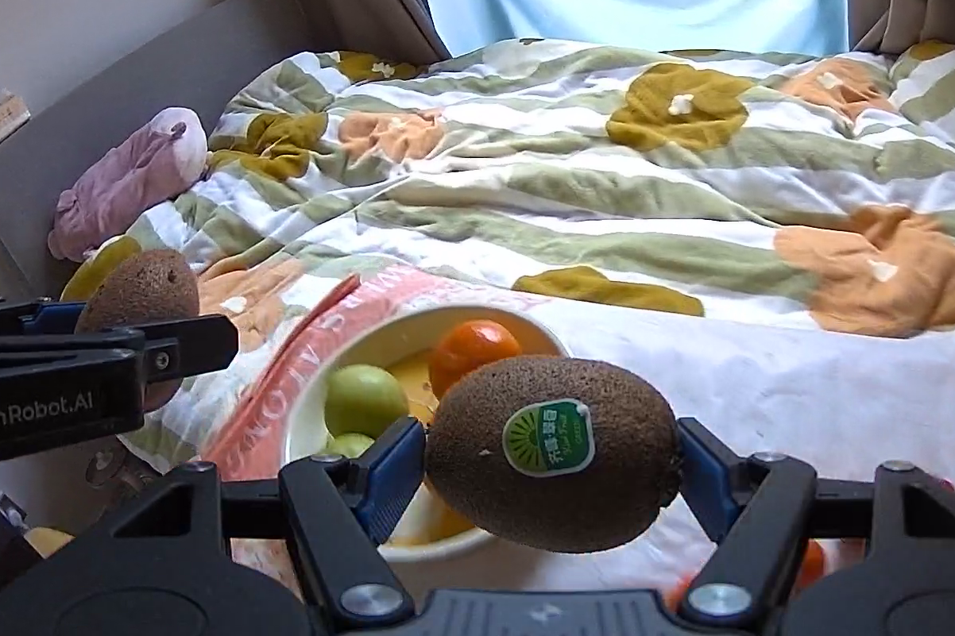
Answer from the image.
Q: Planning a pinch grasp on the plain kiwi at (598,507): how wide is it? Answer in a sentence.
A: For the plain kiwi at (598,507), the width is 55 mm.
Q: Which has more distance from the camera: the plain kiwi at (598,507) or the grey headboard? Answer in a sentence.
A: Between the grey headboard and the plain kiwi at (598,507), the one lying at greater depth is the grey headboard.
